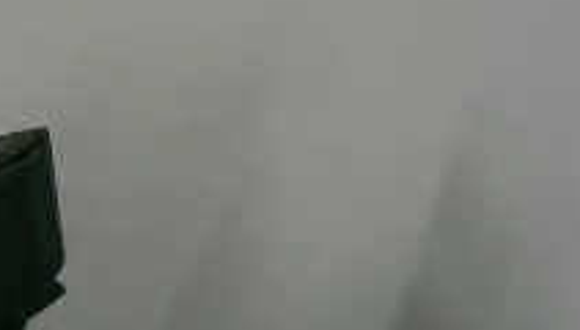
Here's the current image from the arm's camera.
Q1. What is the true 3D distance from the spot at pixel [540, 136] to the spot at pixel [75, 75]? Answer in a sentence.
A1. I'd say 12.2 centimeters.

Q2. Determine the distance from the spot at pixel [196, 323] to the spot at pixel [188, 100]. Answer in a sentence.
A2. It's about 5.5 centimeters.

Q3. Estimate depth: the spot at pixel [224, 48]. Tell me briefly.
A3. About 15.8 centimeters.

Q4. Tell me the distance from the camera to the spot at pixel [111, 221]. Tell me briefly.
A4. 13.7 centimeters or so.

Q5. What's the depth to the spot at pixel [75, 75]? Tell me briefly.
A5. Approximately 15.0 centimeters.

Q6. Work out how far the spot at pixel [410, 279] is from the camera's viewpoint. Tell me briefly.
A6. 13.9 centimeters.

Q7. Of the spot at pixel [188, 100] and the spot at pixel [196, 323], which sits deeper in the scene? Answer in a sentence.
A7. The spot at pixel [188, 100] sits farther back.

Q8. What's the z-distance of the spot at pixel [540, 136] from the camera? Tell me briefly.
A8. Estimated at 15.7 centimeters.

